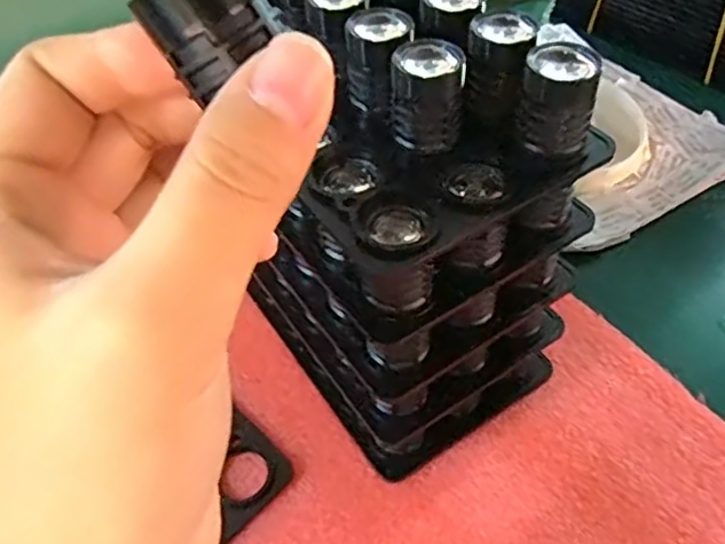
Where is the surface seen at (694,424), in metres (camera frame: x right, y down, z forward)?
(0.150, 0.068, 0.304)

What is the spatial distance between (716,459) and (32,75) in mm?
298

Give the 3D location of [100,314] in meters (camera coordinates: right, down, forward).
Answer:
(-0.042, 0.007, 0.109)

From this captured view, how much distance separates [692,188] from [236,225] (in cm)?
38.5

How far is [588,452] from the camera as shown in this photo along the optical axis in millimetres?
299

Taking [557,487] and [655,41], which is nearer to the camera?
[557,487]

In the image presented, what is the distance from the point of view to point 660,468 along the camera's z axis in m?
0.29

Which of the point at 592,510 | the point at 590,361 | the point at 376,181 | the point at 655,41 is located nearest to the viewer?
the point at 376,181

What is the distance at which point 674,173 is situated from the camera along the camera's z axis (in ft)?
1.39

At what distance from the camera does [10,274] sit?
0.392 feet

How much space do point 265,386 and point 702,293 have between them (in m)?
0.24

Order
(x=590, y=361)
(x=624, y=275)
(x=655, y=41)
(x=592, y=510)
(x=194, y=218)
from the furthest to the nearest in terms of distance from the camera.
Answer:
1. (x=655, y=41)
2. (x=624, y=275)
3. (x=590, y=361)
4. (x=592, y=510)
5. (x=194, y=218)

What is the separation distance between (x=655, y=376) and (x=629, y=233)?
104 millimetres

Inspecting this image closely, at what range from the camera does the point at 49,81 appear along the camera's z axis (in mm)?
137

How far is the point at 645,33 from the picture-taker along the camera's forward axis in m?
0.51

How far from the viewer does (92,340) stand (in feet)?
0.36

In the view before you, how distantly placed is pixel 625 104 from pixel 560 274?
22.2 centimetres

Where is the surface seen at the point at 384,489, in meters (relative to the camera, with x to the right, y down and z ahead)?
(0.009, 0.093, 0.294)

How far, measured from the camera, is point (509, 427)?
1.017ft

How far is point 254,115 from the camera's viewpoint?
0.11 meters

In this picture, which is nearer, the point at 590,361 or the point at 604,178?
the point at 590,361

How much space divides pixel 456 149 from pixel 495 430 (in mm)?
146

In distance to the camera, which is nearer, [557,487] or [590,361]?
[557,487]
